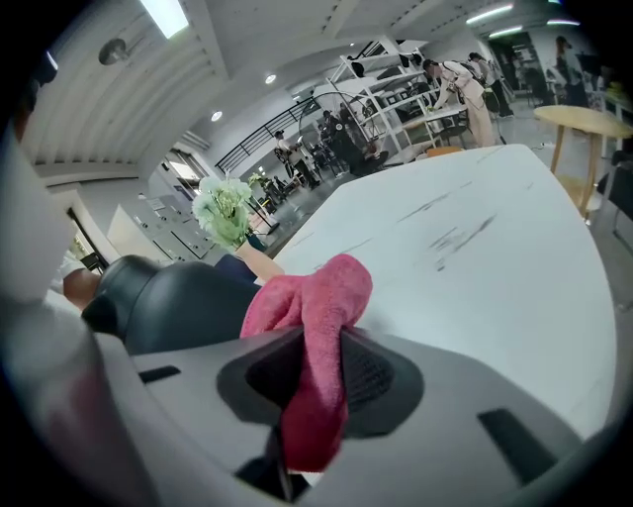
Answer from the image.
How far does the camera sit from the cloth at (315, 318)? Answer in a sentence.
The cloth at (315, 318) has a depth from the camera of 0.093 m.
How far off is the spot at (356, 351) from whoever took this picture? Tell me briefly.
The depth of the spot at (356, 351) is 0.079 m.
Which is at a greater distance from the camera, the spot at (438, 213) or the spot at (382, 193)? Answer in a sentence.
Looking at the spot at (438, 213) and the spot at (382, 193), the one further back is the spot at (382, 193).
